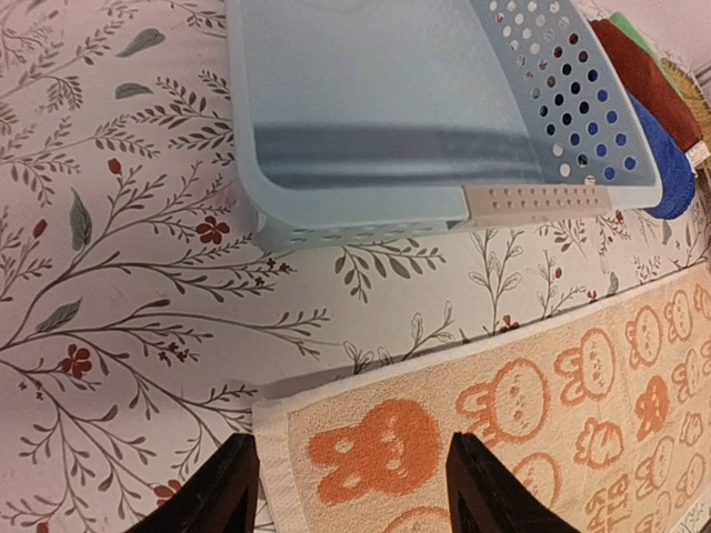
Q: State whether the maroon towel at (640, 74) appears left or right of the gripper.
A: The answer is right.
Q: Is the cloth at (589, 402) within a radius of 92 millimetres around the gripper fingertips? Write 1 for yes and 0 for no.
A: 0
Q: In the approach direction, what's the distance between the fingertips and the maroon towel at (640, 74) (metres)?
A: About 0.208 metres along the axis.
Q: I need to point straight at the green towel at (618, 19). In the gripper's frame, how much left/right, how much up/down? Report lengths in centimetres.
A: The gripper should go 26.9 centimetres right and 19.6 centimetres up.
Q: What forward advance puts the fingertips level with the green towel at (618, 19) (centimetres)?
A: Estimated 28.2 centimetres.
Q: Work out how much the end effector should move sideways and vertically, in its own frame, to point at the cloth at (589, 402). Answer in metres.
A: In the end effector's frame, pointing the fingers straight at the cloth at (589, 402) calls for a shift of 0.158 metres right and 0.088 metres down.
